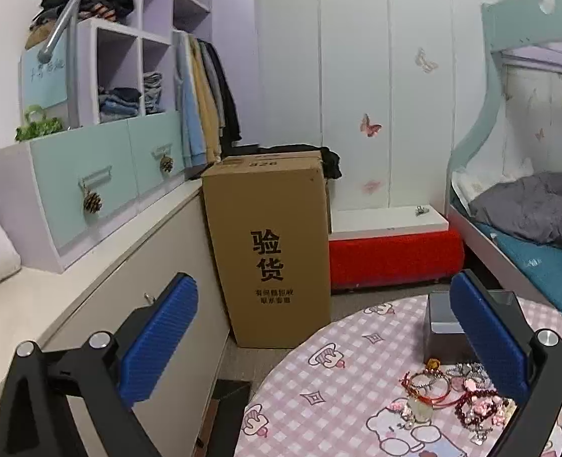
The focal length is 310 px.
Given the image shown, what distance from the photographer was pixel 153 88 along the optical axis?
103.1 cm

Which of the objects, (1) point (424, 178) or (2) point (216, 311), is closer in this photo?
(2) point (216, 311)

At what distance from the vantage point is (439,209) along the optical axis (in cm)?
176.5

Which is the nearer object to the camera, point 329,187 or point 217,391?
point 217,391

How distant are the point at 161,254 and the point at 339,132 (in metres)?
1.216

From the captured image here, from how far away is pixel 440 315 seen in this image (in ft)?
1.257

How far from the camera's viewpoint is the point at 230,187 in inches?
42.65

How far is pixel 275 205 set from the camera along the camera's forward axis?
109.5 cm

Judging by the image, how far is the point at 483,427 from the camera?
0.839 ft

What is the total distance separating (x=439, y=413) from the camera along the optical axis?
29.9cm

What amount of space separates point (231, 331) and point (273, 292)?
366 mm

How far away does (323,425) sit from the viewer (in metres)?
0.323

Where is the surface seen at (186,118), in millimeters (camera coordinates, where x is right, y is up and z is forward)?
(-385, 422, 1138)

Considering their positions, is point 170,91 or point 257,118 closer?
point 170,91

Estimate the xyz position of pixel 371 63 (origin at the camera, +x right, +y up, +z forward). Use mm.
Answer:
(482, 903, 1473)

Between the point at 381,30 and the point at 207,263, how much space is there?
1.486m

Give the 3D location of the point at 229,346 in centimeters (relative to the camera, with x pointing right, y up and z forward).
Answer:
(-26.2, -57.2, 141.6)

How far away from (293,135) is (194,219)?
0.860 meters

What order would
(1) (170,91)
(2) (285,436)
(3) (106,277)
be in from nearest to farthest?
(2) (285,436)
(3) (106,277)
(1) (170,91)

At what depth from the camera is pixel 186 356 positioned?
945mm

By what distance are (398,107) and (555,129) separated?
1.228 metres

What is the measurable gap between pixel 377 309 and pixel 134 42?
3.391 ft

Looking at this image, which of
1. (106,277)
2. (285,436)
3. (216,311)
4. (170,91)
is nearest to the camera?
(285,436)
